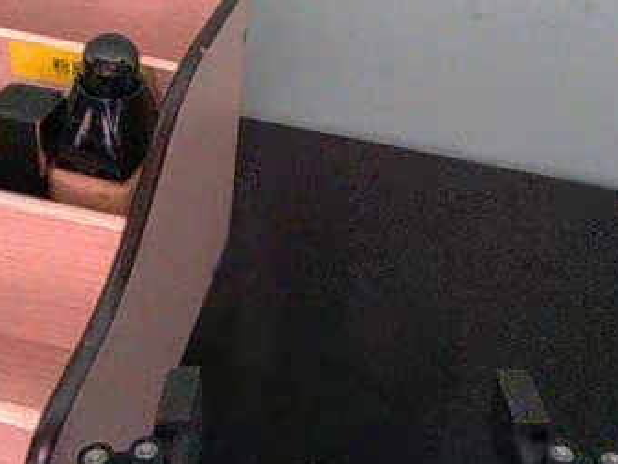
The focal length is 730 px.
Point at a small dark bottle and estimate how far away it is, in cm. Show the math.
Location: (109, 122)
Opposite edges: (95, 175), (129, 41)
Size in the image = √((129 - 95)² + (175 - 41)²) = 138 px
Physical size ≈ 4.2 cm
Distance = focal length · physical size / size in the image = 730 · 4.2 / 138 = 22.2 cm
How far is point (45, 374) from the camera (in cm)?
23.6
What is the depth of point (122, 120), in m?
0.217
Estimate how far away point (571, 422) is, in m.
0.305
